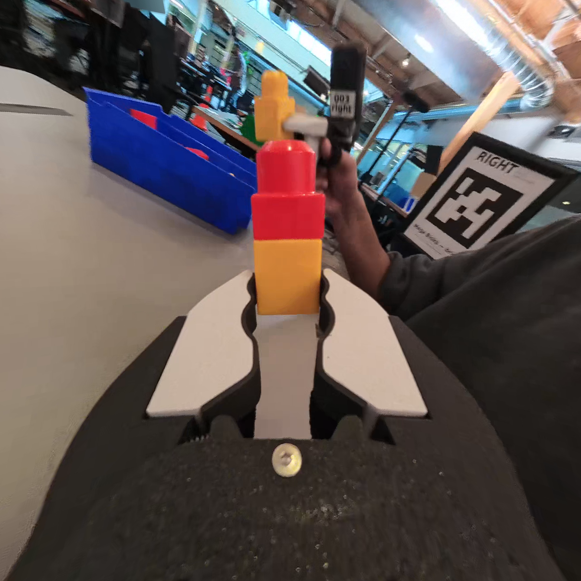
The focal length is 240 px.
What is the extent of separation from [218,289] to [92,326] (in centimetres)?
17.4

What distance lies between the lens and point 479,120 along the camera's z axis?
3.13m

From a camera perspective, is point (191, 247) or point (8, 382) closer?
point (8, 382)

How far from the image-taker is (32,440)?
0.14 meters

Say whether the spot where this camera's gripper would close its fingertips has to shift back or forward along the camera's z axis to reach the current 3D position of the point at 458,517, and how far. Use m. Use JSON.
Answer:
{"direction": "back", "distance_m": 0.102}

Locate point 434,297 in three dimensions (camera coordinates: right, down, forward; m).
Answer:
(0.257, 0.012, 0.433)

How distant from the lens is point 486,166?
1.945 ft

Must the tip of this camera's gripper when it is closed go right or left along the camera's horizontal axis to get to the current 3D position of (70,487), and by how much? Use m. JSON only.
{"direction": "left", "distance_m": 0.043}

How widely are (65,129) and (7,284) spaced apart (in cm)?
42.9

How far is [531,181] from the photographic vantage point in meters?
0.53

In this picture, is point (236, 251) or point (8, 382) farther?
point (236, 251)

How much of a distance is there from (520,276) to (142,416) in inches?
17.06

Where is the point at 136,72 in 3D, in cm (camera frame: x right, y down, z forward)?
(-187.5, -264.3, 295.9)

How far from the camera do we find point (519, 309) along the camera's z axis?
30.1 cm

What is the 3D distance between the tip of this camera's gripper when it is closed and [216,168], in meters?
0.34

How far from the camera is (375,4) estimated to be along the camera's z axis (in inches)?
117.76

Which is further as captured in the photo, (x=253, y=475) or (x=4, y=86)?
(x=4, y=86)

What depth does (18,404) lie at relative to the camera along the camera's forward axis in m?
0.15

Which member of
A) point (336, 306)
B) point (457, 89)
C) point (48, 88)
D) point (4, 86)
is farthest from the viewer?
point (457, 89)

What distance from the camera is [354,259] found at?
451 mm

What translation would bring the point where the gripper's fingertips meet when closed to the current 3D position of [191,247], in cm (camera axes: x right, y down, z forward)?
(-15.0, -5.6, 22.7)

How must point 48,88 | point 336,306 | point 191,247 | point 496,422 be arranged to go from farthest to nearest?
point 48,88 → point 191,247 → point 496,422 → point 336,306

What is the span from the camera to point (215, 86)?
4.75m

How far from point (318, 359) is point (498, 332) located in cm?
34.1

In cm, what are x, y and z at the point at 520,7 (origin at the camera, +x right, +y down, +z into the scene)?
(260.4, -320.8, 276.5)

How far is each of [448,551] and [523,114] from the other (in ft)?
18.74

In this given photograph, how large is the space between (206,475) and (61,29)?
168.61 inches
